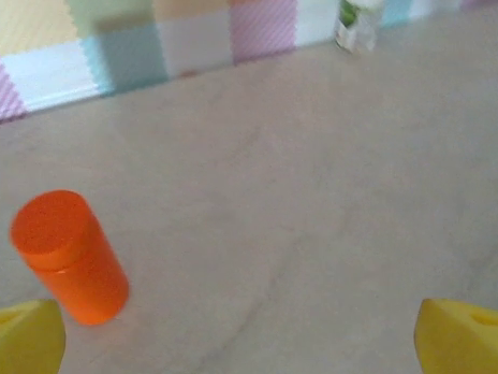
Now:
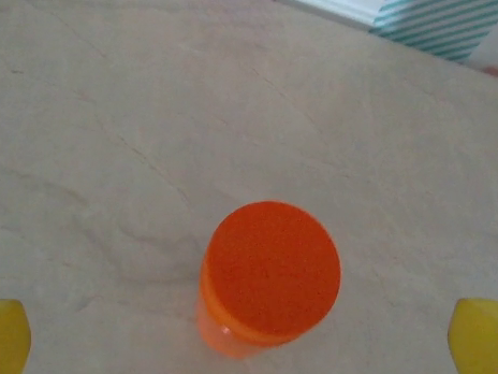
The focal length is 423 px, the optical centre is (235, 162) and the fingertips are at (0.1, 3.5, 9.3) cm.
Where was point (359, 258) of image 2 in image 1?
[158, 218]
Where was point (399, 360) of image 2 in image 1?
[211, 252]
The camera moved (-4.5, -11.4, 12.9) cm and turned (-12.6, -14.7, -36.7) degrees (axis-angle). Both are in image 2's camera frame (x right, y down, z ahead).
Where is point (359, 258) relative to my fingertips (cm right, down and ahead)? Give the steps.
In image 1: (158, 218)
Lens distortion: small
Corrected for the turn = (158, 218) rotated by (12.6, 14.7, 36.7) degrees = (272, 107)
Shift in y = 107 - 258 = -151 px
Pixels from centre = 107 - 162 = -55 px
Depth = (focal length * move down - pixels from centre * move ahead) / shift = (423 * (-11.4) - (-55) * 12.9) / (-151) = (-4822.2 - (-709.5)) / (-151) = -4112.7 / (-151) = 27.2 cm
Right of the camera = (x - centre x) * depth / focal length = (359 - 235) * 27.2 / 423 = 8.0 cm
Down from the camera = (y - centre y) * depth / focal length = (258 - 162) * 27.2 / 423 = 6.2 cm
Offset = (right, down, depth) - fingertips = (8.0, 6.2, 27.2) - (0.1, 3.5, 9.3) = (7.9, 2.7, 17.9) cm
Between the fingers? no
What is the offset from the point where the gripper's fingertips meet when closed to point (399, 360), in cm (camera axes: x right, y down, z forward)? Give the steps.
In image 1: (211, 252)
Lens distortion: small
Corrected for the turn = (211, 252) rotated by (12.6, 14.7, 36.7) degrees = (293, 166)
Shift in y = 166 - 360 = -194 px
Pixels from centre = 166 - 162 = 4 px
Depth = (focal length * move down - pixels from centre * move ahead) / shift = (423 * (-11.4) - 4 * 12.9) / (-194) = (-4822.2 - 51.6) / (-194) = -4873.8 / (-194) = 25.1 cm
Right of the camera ~ 9.9 cm
Down from the camera ~ 11.9 cm
Offset = (right, down, depth) - fingertips = (9.9, 11.9, 25.1) - (0.1, 3.5, 9.3) = (9.8, 8.4, 15.8) cm
Between the fingers? no
